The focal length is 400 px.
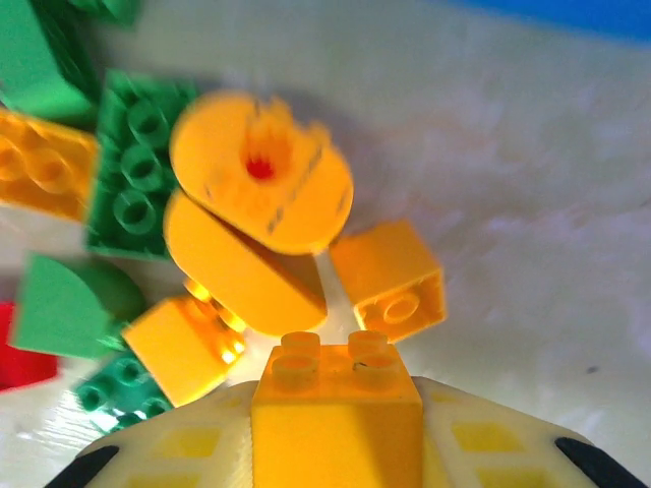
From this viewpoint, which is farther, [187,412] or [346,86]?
[346,86]

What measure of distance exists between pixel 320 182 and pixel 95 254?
0.100 meters

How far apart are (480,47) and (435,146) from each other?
0.047 meters

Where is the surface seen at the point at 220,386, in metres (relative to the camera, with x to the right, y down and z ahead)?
(-0.042, 0.055, 0.154)

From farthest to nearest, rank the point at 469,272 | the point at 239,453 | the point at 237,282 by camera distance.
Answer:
the point at 469,272
the point at 237,282
the point at 239,453

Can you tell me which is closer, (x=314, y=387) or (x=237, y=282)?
(x=314, y=387)

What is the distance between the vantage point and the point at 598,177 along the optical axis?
0.527 feet

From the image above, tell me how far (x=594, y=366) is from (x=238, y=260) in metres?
0.146

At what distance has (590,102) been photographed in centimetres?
16.2

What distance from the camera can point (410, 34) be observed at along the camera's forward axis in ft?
0.538

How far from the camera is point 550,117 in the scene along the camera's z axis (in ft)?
0.531

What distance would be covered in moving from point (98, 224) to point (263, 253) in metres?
0.061

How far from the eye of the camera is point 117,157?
0.464 feet

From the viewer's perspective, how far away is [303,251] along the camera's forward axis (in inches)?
5.08

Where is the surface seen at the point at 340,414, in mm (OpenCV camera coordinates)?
(2, 31, 72)

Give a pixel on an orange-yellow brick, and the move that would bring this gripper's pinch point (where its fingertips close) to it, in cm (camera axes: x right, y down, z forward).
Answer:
(336,407), offset (0.0, -0.7, -2.1)

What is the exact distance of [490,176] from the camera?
0.528ft

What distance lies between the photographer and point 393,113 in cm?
16.2
